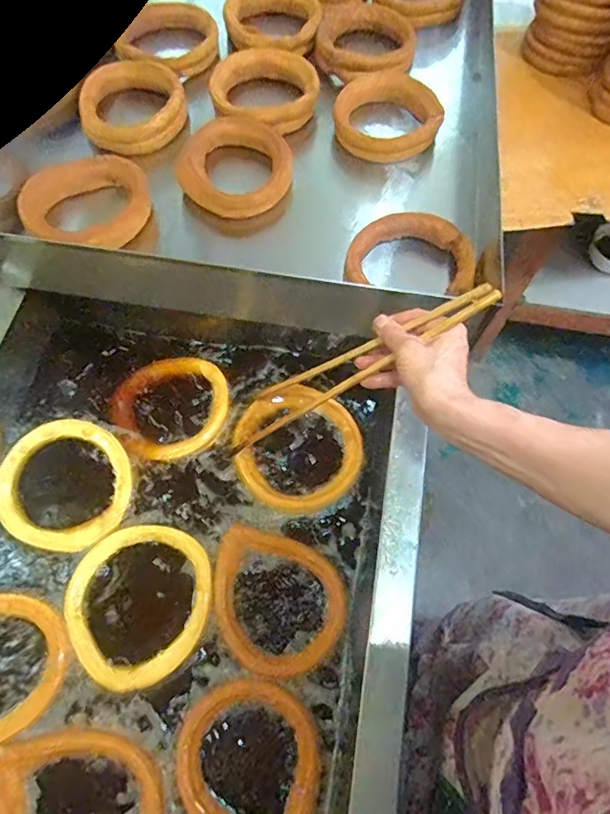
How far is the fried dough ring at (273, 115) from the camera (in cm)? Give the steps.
Opposite edges: (209, 90), (319, 90)
Physical size ≈ 17.1 cm
Size in pixels = 319 - 209 = 110 px
Focal length ≈ 500 px
Depth = focal length × physical size / size in pixels = 500 × 17.1 / 110 = 77.7 cm
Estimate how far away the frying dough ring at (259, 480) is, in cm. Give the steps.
Opposite edges: (231, 445), (363, 445)
Physical size ≈ 17.0 cm
Size in pixels = 363 - 231 = 132 px
Depth = focal length × physical size / size in pixels = 500 × 17.0 / 132 = 64.4 cm
